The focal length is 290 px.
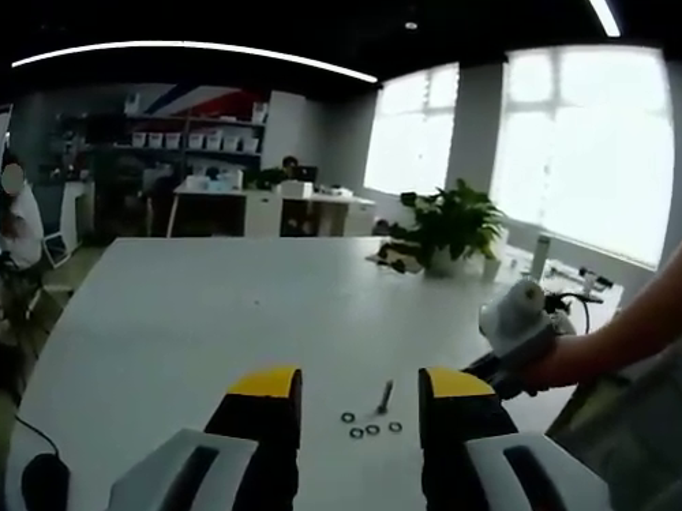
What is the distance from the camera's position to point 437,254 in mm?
963

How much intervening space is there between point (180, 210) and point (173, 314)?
424.1 cm

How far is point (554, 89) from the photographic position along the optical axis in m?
1.84

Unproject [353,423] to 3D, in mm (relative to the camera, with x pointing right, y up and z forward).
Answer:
(15, -225, 340)

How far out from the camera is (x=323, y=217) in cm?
395.3

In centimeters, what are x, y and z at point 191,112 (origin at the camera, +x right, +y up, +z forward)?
(-280.7, 261.1, 435.0)

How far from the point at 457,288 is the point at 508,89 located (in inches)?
105.42

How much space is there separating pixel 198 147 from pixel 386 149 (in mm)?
3350

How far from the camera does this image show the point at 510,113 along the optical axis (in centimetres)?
232.8

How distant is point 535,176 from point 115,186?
611.6 centimetres

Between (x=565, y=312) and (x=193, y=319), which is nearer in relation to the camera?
(x=193, y=319)

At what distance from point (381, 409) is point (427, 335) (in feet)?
0.86

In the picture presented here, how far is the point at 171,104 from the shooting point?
4.13 metres

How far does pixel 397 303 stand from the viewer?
749mm

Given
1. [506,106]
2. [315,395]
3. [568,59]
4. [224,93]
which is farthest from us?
[224,93]

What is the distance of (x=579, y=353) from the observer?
20.1 cm

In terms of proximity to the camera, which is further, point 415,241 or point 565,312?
point 415,241

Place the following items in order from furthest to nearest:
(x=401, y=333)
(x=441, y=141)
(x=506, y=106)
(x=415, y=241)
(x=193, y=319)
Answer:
(x=441, y=141)
(x=506, y=106)
(x=415, y=241)
(x=401, y=333)
(x=193, y=319)

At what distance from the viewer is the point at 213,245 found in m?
1.01

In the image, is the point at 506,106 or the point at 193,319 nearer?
the point at 193,319

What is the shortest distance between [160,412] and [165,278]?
1.557 feet

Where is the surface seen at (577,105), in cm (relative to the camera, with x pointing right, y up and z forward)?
(213.9, 135.2, 168.3)

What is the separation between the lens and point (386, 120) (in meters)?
4.11
